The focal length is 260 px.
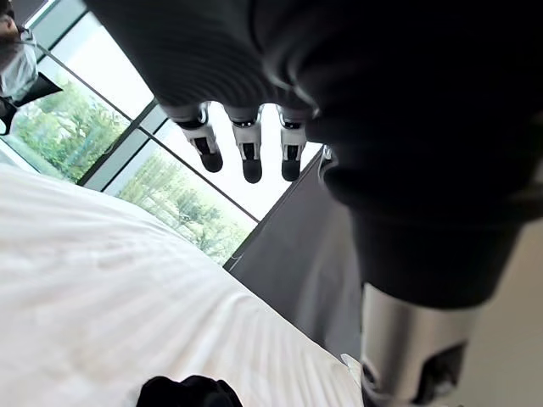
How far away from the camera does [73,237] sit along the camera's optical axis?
17.19 inches

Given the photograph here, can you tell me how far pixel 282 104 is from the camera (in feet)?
0.329

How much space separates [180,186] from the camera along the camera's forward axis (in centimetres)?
223.5

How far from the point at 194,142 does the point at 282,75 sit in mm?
92

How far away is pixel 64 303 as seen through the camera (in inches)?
11.71

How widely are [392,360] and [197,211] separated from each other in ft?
7.357

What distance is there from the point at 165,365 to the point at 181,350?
48 millimetres

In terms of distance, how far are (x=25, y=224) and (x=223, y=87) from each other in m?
0.459

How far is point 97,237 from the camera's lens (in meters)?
0.495

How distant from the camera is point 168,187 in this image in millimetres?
2233

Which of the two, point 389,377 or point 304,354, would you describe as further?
point 304,354

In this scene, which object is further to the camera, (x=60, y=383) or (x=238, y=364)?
(x=238, y=364)

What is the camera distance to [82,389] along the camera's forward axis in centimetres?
22.7

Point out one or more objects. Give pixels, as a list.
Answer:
- grey curtain (296, 280)
- window (162, 196)

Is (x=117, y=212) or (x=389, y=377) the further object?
(x=117, y=212)

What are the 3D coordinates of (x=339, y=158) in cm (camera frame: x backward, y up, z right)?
(-6.6, 1.4, 1.6)

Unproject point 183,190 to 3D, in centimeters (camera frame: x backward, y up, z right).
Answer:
(-222.9, 19.6, -83.2)

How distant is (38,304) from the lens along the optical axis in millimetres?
271
